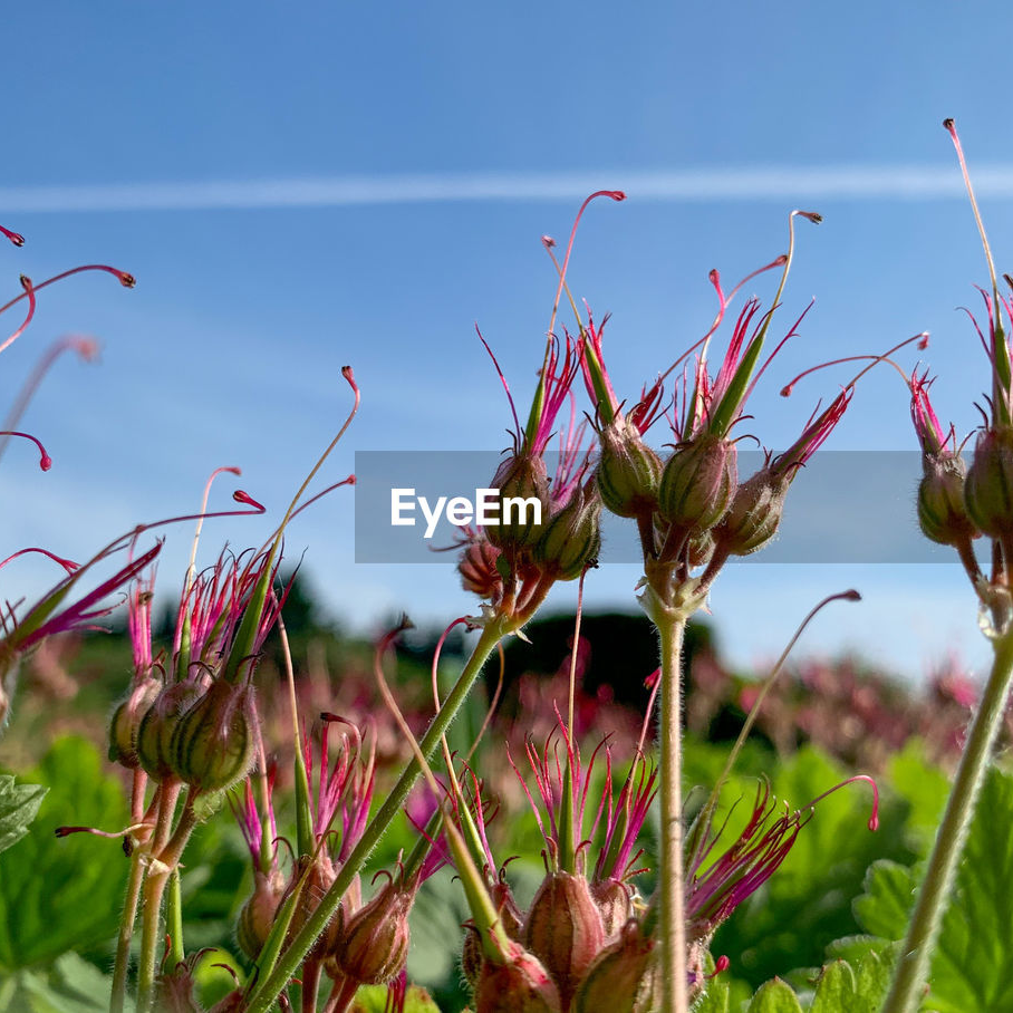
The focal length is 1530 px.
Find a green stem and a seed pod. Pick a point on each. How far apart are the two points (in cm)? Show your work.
Green stem: at (960, 816), depth ≈ 12.9 cm
Seed pod: at (563, 927), depth ≈ 13.3 cm
Difference across the image ≈ 3.5 cm
Depth difference = 13.3 - 12.9 = 0.4 cm
Distance = √(difference across the image² + depth difference²) = √(3.5² + 0.4²) = 3.5 cm
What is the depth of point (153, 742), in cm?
13.8
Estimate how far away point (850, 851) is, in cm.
26.7
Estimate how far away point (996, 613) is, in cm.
13.9
